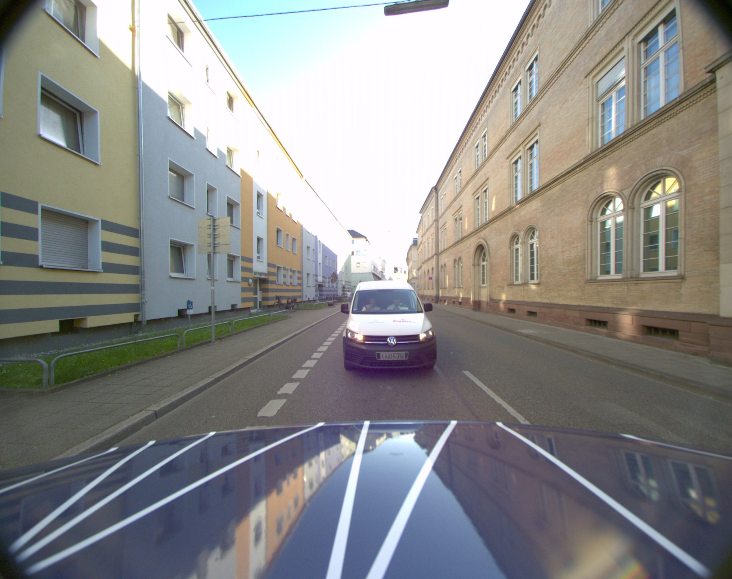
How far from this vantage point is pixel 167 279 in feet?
29.4

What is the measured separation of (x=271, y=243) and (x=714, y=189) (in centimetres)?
1828

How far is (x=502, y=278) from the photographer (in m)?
14.9

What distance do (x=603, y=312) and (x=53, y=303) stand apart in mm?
14632

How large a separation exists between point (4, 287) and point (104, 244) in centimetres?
219

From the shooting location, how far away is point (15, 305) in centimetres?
508

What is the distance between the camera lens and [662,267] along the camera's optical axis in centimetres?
660

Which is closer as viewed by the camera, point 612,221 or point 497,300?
point 612,221

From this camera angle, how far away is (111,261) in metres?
7.01

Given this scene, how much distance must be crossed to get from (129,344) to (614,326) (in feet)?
45.7

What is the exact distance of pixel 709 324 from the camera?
216 inches

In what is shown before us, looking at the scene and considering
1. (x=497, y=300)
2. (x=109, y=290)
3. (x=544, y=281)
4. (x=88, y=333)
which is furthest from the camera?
(x=497, y=300)

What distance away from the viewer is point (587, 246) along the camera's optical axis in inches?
344

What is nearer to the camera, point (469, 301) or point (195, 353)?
point (195, 353)

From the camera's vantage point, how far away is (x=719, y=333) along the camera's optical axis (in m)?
4.96

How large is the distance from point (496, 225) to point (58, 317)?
1837cm

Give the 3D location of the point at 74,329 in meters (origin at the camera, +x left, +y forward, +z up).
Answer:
(7.19, 6.30, -0.92)

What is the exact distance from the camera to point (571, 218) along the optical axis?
944cm

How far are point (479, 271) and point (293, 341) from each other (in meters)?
15.4

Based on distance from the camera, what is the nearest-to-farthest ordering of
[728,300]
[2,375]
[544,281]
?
[2,375] → [728,300] → [544,281]

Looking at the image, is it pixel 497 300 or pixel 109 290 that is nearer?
pixel 109 290

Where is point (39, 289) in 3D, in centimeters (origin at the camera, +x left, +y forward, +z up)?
(696, 545, 5)

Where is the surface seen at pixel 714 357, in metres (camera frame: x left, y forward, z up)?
(-6.84, 5.06, -1.28)
